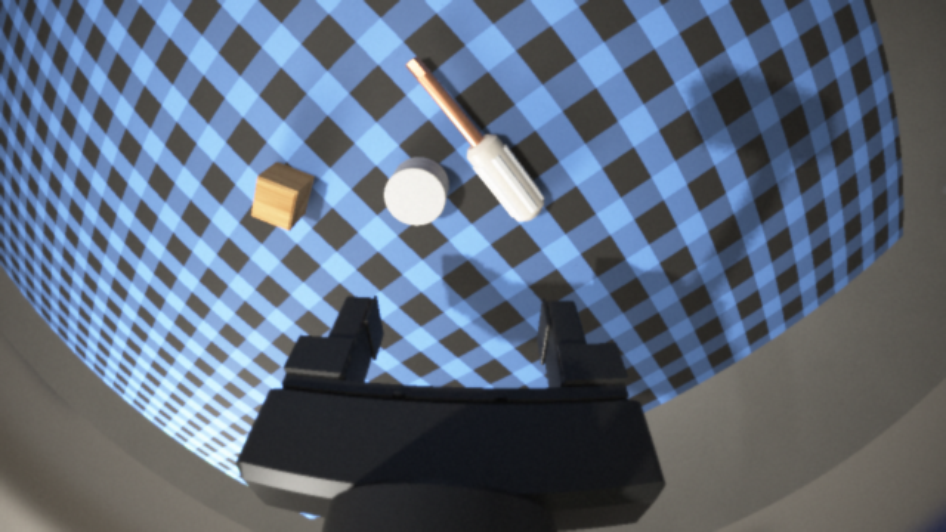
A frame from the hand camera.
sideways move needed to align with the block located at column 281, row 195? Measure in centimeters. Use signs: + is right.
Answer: -10.4
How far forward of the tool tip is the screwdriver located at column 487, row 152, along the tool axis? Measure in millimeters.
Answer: 57
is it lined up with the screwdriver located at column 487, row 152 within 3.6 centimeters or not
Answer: nope
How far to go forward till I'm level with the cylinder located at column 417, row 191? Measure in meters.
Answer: 0.058
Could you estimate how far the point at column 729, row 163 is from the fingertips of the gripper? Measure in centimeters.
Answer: 19.5
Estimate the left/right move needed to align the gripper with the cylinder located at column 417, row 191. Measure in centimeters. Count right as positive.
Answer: -2.5
